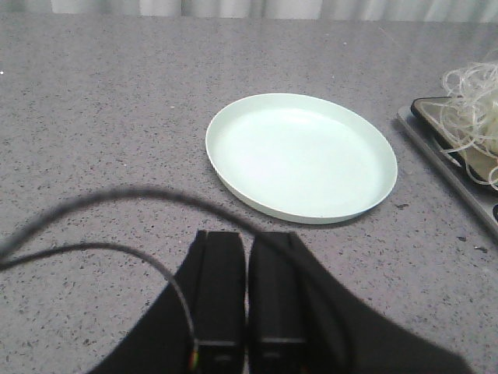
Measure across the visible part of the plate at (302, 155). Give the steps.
Physical size ≈ 17.8 cm
Opposite edges: (205, 139), (396, 178)
Size in the image = √((396 - 205)² + (178 - 139)²) = 195 px
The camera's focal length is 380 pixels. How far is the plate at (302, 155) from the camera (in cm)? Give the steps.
Distance = focal length · physical size / size in the image = 380 · 17.8 / 195 = 34.7 cm
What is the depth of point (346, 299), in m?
0.079
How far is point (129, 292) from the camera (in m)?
0.259
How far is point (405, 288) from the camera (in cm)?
28.6
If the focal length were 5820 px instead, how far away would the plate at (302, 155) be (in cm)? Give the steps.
Distance = focal length · physical size / size in the image = 5820 · 17.8 / 195 = 531.3 cm
